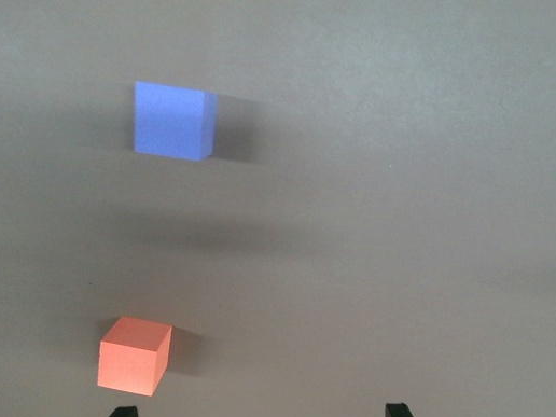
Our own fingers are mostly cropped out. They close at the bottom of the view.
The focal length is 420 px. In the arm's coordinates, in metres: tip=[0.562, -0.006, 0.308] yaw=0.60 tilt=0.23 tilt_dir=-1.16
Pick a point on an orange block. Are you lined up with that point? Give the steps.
Orange block: pixel (135, 355)
Where the gripper would land: (289, 220)
Gap right in the picture ≈ -0.167 m
Gap up in the picture ≈ -0.136 m
Picture right, in the arm's axes = (cos(yaw), sin(yaw)) = (cos(0.60), sin(0.60)) = (0.825, 0.565)
Picture up, in the arm's axes = (-sin(yaw), cos(yaw)) = (-0.565, 0.825)
Move = gap right × picture right + gap up × picture up = -0.167 × (0.825, 0.565) + (-0.136) × (-0.565, 0.825) = (-0.061, -0.207) m
New position = tip + move = (0.562, -0.006) + (-0.061, -0.207) = (0.501, -0.213) m
Length of the move = √((-0.061)² + (-0.207)²) = 0.216 m
Lined up (within 0.02 m)? 0.216 ≥ 0.02, so no
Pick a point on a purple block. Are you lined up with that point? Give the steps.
Purple block: pixel (171, 117)
Where the gripper would land: (289, 220)
Gap right in the picture ≈ -0.099 m
Gap up in the picture ≈ 0.108 m
Picture right, in the arm's axes = (cos(yaw), sin(yaw)) = (cos(0.60), sin(0.60)) = (0.825, 0.565)
Picture up, in the arm's axes = (-sin(yaw), cos(yaw)) = (-0.565, 0.825)
Move = gap right × picture right + gap up × picture up = -0.099 × (0.825, 0.565) + 0.108 × (-0.565, 0.825) = (-0.143, 0.033) m
New position = tip + move = (0.562, -0.006) + (-0.143, 0.033) = (0.419, 0.027) m
Length of the move = √((-0.143)² + 0.033²) = 0.147 m
Lined up (within 0.02 m)? 0.147 ≥ 0.02, so no
